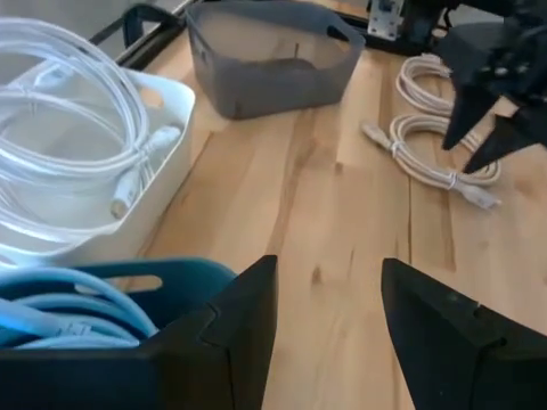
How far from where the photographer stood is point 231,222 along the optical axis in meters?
0.35

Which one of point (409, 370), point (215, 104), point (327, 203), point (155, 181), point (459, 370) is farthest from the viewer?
point (215, 104)

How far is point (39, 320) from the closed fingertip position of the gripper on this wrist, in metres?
0.14

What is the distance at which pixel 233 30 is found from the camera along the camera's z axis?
0.57 m

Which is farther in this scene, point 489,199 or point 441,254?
point 489,199

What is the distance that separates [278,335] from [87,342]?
14.3 cm

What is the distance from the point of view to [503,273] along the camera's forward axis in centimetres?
33.7

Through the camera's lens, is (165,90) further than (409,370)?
Yes

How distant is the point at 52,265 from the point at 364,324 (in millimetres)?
220

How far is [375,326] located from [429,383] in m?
0.23

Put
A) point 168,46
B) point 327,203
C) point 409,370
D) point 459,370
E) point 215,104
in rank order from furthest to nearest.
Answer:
point 168,46
point 215,104
point 327,203
point 409,370
point 459,370

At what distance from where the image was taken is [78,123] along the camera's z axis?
0.34 metres

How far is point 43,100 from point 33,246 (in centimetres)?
13.0

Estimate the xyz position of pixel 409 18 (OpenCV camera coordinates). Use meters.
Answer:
(0.226, -0.309, 0.599)

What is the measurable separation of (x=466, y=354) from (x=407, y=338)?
0.03m

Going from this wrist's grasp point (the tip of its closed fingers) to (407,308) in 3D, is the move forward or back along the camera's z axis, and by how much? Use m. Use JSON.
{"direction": "back", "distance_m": 0.024}

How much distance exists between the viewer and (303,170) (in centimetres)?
40.6

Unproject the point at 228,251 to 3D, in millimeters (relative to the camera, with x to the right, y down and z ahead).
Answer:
(-38, 40, 325)

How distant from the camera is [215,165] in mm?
394

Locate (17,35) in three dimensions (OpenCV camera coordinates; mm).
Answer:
(-192, -127, 290)

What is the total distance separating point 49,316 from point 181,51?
456 mm

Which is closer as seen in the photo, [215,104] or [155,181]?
[155,181]

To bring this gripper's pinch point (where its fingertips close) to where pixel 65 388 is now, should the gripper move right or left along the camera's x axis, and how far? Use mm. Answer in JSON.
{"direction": "left", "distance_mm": 38}

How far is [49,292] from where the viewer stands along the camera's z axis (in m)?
0.21

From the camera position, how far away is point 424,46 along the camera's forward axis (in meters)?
0.62

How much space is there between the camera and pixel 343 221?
1.185ft

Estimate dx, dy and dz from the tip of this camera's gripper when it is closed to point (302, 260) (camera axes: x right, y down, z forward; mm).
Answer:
(9, 29, 218)
